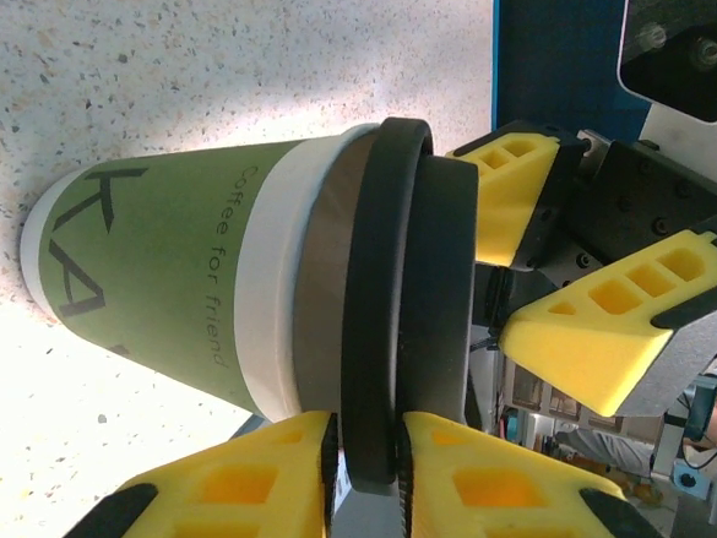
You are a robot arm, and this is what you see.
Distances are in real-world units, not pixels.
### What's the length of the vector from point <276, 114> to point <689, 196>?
About 19.1cm.

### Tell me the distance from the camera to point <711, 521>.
About 76.7cm.

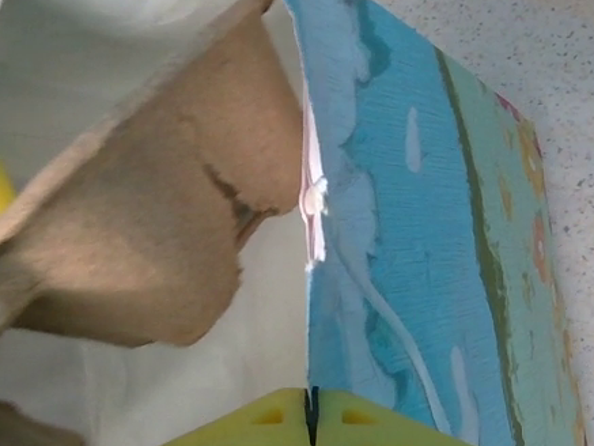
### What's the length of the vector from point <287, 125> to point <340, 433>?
About 7.2cm.

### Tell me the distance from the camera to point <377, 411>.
About 8.0cm.

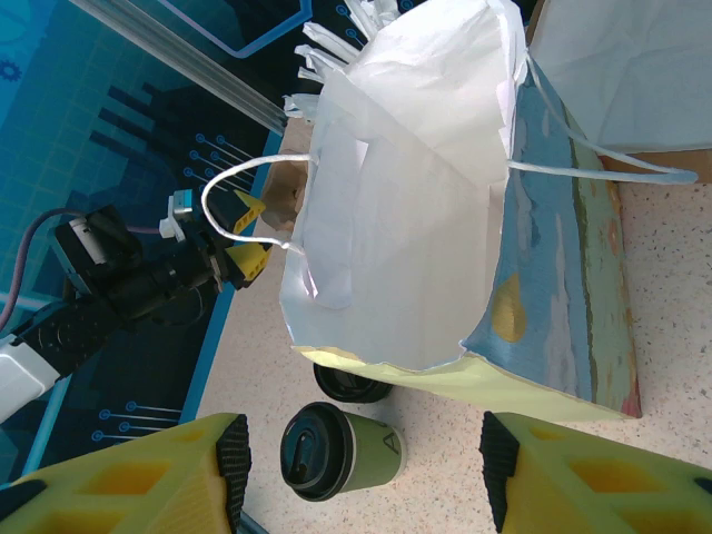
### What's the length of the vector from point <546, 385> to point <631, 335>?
About 19.1cm.

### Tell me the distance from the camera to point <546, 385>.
About 21.6cm.

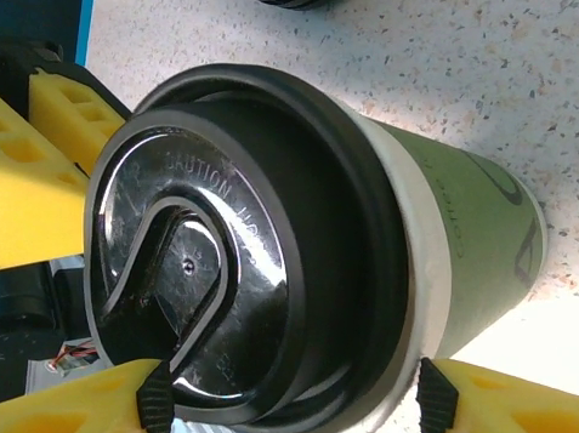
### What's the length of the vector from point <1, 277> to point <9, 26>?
About 37.7cm.

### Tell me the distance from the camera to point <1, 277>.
About 35.2cm.

